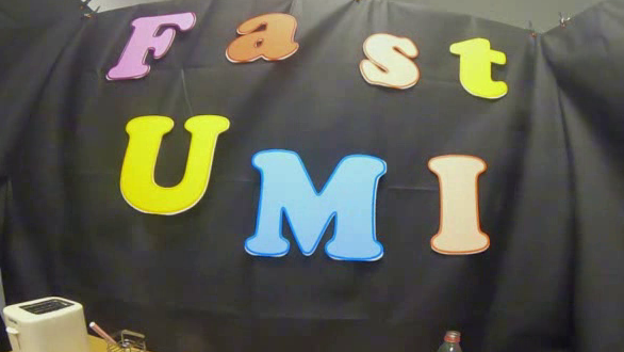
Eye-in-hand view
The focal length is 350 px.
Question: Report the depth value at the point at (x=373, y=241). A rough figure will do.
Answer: Approx. 85 cm.

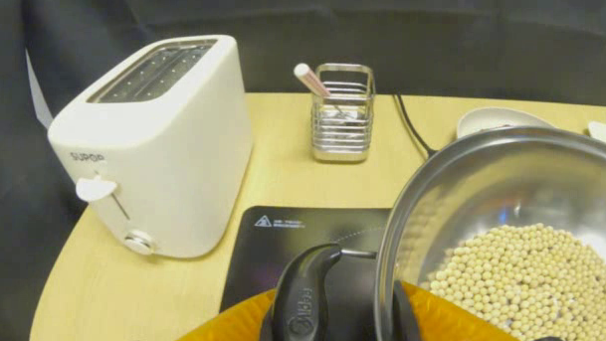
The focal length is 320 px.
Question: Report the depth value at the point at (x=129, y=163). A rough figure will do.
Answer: Approx. 20 cm.

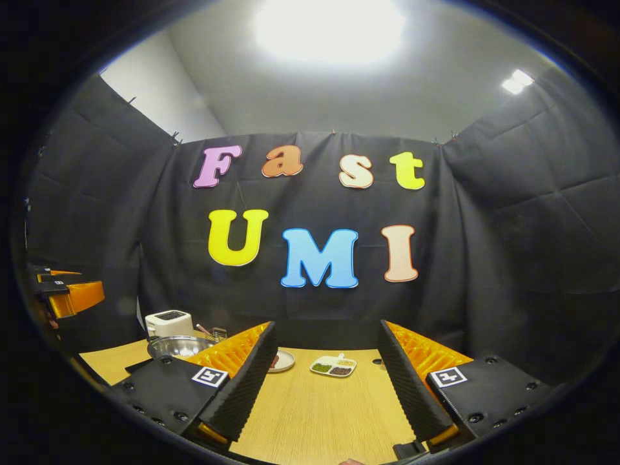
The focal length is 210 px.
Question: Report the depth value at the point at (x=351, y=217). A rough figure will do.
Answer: Approx. 102 cm.

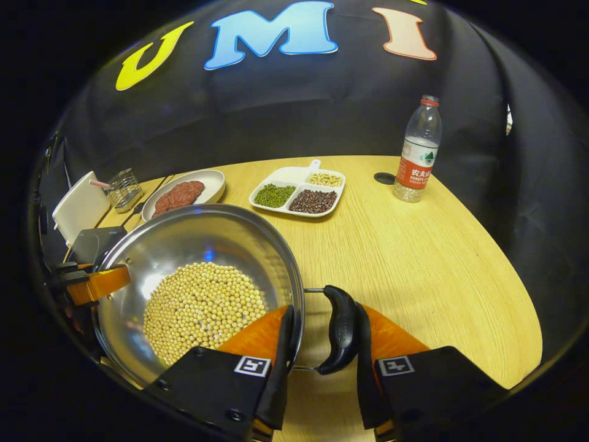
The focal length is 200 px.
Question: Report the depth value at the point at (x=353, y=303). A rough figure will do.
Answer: Approx. 12 cm.

